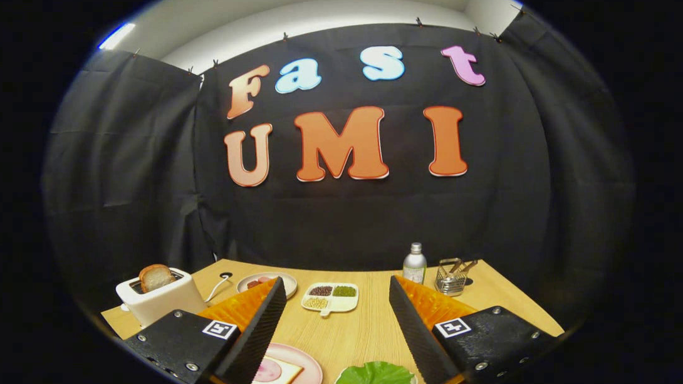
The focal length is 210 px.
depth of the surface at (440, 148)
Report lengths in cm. approx. 72.0 cm
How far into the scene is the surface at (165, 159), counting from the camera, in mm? approx. 860 mm
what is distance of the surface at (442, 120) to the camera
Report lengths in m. approx. 0.708 m
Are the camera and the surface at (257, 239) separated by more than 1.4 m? no
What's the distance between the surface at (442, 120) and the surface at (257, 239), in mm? approx. 1056 mm
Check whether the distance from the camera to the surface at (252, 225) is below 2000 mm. yes
